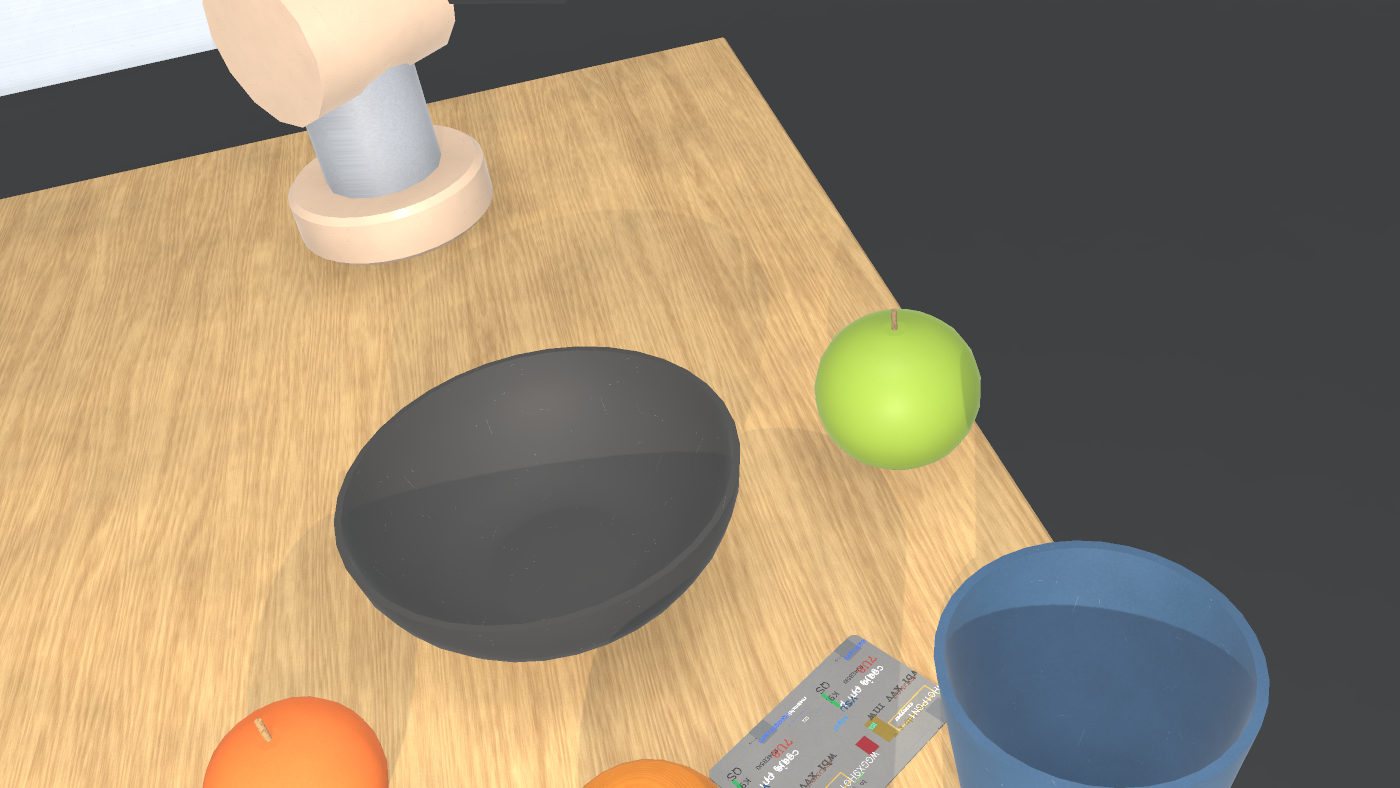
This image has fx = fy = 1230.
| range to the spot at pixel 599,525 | 561 mm |
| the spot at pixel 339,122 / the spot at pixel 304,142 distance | 209 mm |
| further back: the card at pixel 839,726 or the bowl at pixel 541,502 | the bowl |
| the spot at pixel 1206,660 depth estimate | 360 mm |
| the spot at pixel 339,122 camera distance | 739 mm |
